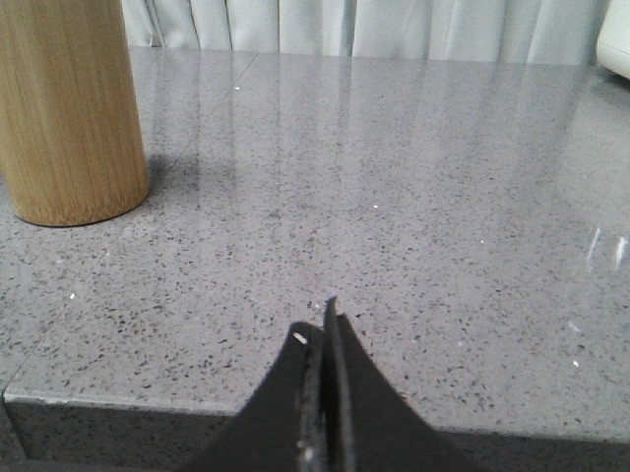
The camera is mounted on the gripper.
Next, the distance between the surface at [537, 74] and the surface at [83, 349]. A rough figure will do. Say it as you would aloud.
Sixty-five centimetres

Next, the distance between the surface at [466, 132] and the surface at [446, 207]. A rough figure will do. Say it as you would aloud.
Sixteen centimetres

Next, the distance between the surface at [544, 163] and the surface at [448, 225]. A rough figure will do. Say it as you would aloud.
Fourteen centimetres

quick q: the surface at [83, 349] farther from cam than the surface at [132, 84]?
No

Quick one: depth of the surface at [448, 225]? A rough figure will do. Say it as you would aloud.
Thirty centimetres

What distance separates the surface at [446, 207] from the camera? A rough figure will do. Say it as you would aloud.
Thirty-two centimetres

